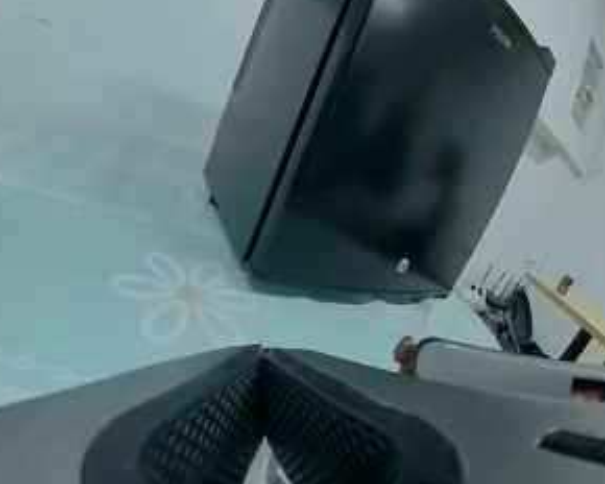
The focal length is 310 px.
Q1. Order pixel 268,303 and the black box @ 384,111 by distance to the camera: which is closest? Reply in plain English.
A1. The black box @ 384,111 is in front.

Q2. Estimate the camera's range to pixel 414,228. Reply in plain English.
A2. 16.8 inches or so.

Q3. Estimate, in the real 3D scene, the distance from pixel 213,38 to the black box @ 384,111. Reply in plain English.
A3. Approximately 25.6 inches.

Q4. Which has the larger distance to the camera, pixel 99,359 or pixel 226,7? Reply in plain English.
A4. Pixel 226,7 sits farther back.

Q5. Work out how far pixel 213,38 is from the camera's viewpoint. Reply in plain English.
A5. Maybe 27.9 inches.

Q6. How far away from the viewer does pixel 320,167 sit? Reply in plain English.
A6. 12.8 inches, roughly.

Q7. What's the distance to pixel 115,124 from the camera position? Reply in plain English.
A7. Depth: 27.9 inches.

